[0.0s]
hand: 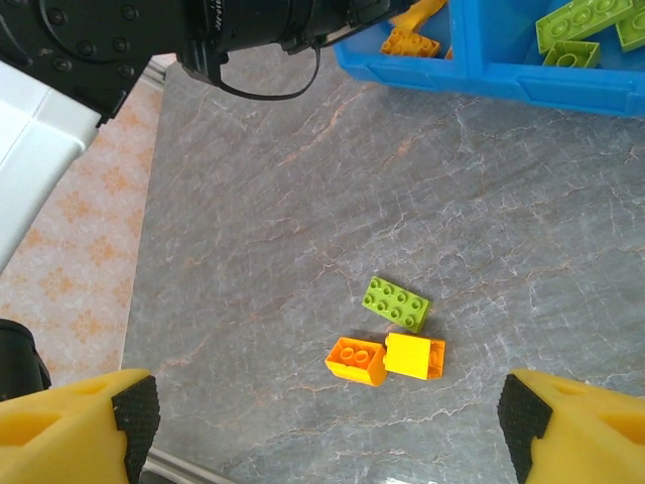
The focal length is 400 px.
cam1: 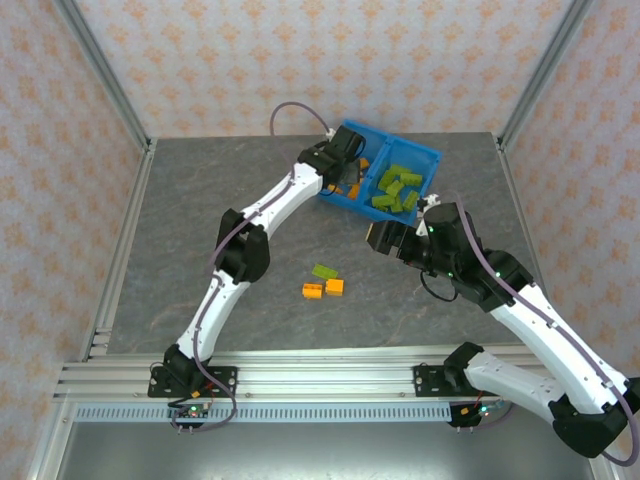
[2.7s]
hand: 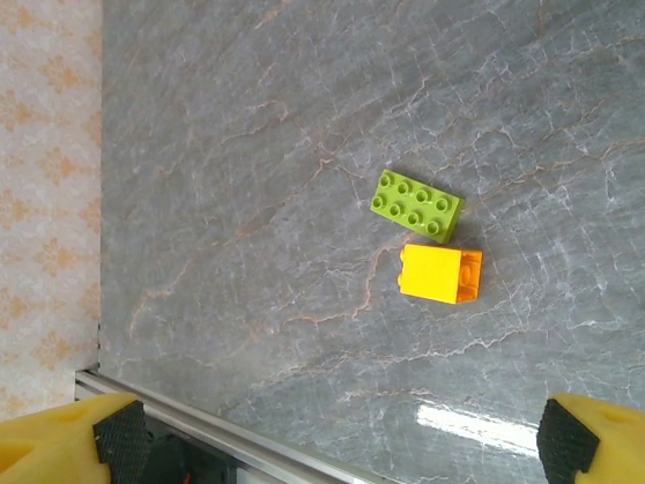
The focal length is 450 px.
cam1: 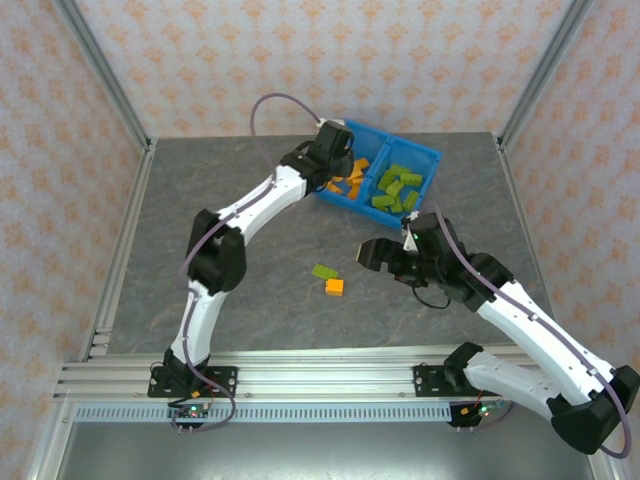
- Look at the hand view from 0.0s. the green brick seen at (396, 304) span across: 0.032 meters
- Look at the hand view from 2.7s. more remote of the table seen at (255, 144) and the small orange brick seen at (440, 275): the table
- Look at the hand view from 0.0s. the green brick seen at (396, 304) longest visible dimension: 0.064 meters
